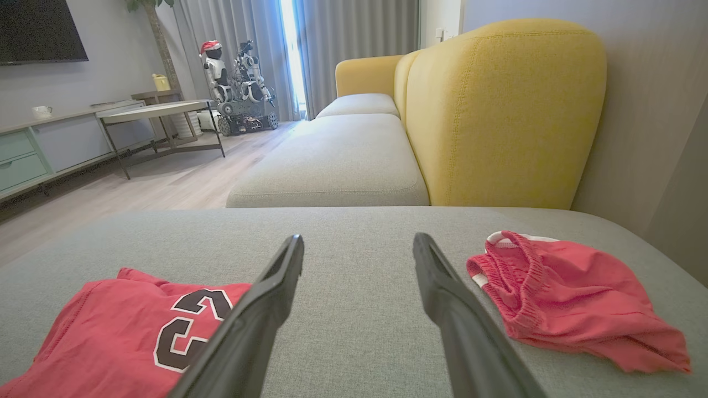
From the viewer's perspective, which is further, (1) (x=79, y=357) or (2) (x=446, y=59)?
(2) (x=446, y=59)

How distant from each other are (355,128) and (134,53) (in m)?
2.98

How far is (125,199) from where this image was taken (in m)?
1.68

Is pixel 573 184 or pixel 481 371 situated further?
pixel 573 184

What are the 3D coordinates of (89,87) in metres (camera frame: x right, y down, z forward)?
(-2.297, -1.160, 2.244)

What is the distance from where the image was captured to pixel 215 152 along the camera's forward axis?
2.55m

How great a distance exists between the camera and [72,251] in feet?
1.52

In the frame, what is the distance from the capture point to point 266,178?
30.30 inches

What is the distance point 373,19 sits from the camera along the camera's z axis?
3187 mm

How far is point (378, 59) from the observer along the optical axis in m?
2.65

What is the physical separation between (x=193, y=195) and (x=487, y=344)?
188.6 centimetres

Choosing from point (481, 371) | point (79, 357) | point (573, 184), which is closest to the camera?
point (481, 371)

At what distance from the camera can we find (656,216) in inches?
17.13

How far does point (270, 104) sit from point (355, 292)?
11.580 feet

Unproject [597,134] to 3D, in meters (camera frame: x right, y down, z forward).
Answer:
(0.498, -0.177, 0.542)

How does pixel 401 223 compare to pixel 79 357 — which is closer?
pixel 79 357

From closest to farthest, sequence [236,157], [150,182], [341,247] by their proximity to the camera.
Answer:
1. [341,247]
2. [150,182]
3. [236,157]

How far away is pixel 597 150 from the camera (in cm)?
54.6

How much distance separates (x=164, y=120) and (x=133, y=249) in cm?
293.6

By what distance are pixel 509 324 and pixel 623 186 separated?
467 millimetres

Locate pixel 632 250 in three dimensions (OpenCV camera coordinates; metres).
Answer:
(0.402, 0.043, 0.378)

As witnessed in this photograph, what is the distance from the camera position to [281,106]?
3716 mm

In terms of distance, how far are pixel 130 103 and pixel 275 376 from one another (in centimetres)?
314.3
